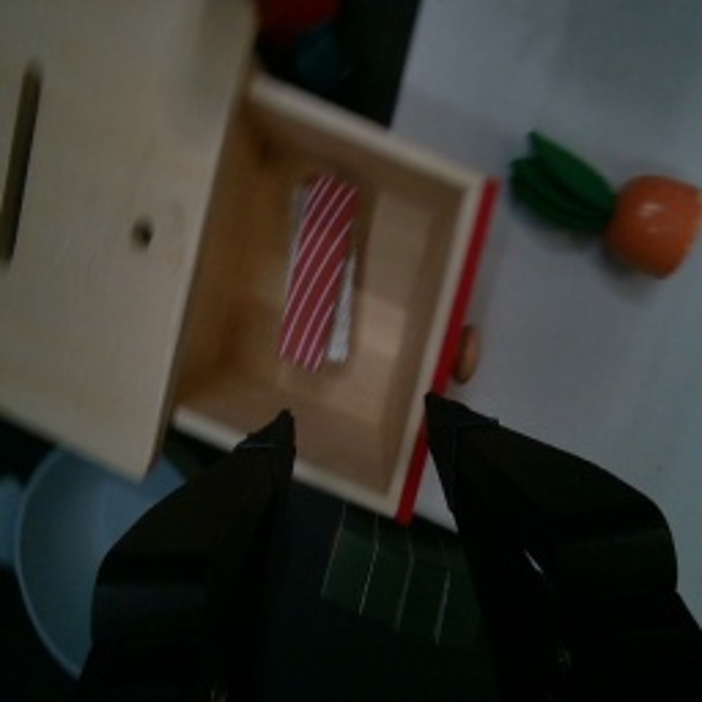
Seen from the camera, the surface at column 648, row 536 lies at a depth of 72mm.
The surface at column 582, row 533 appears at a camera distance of 72mm.
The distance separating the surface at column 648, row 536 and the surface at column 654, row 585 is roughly 6mm.
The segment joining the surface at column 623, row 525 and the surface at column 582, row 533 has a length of 7mm.
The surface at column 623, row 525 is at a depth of 73mm.
